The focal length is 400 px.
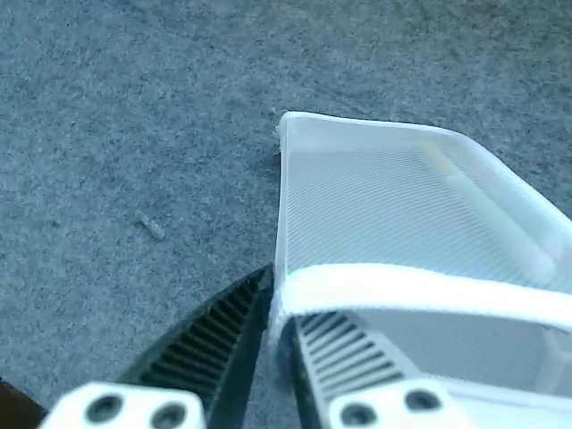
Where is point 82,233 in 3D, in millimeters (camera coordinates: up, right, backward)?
(-14, -155, -308)

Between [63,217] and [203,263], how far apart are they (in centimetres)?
11.9

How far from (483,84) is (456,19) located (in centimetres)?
5.5

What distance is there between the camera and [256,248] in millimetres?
285

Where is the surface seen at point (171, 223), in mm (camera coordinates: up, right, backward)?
(-6, -86, -299)

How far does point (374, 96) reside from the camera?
0.294 m

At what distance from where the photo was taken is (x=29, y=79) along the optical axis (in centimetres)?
34.2

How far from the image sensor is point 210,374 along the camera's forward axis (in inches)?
3.44

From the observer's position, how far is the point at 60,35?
347mm

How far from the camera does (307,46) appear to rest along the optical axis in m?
0.309

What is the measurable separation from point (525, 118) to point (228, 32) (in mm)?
227

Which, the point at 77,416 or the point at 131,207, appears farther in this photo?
the point at 131,207

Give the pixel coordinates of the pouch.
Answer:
(384,206)

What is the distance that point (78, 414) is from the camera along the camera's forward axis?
0.069 meters

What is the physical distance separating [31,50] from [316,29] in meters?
0.246

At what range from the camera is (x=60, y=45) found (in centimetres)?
34.4
